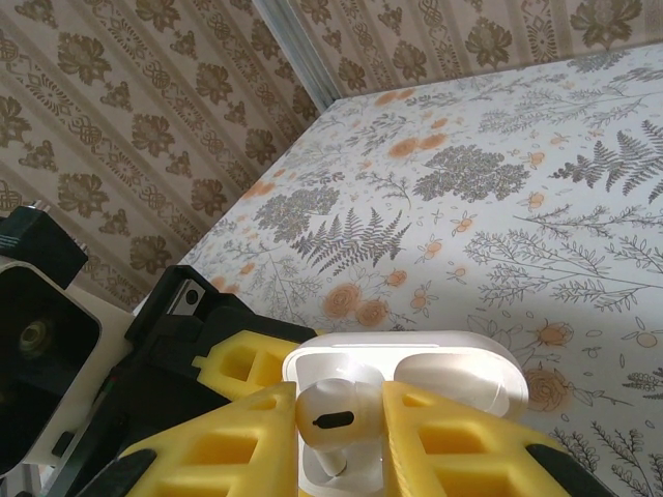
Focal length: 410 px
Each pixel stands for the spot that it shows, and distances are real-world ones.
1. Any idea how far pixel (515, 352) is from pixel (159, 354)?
around 22.2 centimeters
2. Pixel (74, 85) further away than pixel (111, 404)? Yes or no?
yes
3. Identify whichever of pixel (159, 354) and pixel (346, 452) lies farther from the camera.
pixel (159, 354)
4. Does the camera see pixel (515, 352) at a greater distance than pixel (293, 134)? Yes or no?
no
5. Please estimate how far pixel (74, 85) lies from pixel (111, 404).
around 61.0 centimeters
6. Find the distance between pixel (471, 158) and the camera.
around 43.3 centimeters
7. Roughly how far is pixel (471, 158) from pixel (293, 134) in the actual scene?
around 47.3 centimeters
